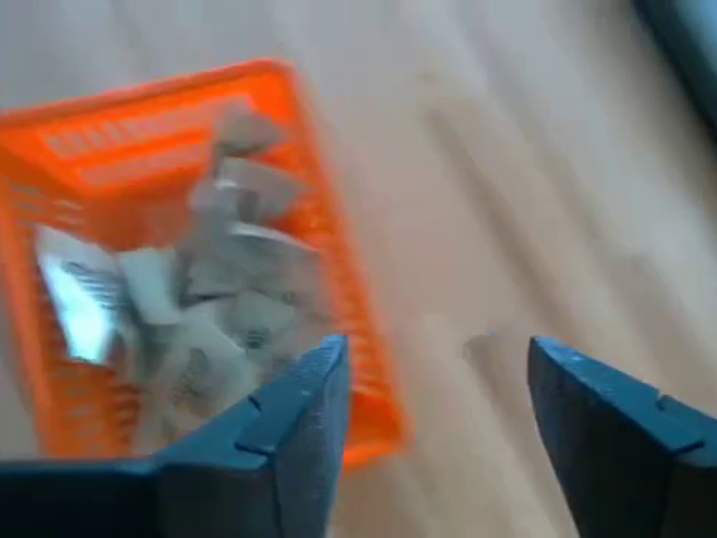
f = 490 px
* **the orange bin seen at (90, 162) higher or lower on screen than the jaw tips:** Higher
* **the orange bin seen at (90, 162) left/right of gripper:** Left
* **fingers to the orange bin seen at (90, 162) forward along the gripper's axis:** 103 mm
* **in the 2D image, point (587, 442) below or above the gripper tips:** Below
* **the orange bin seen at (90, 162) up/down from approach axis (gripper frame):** 28 mm up
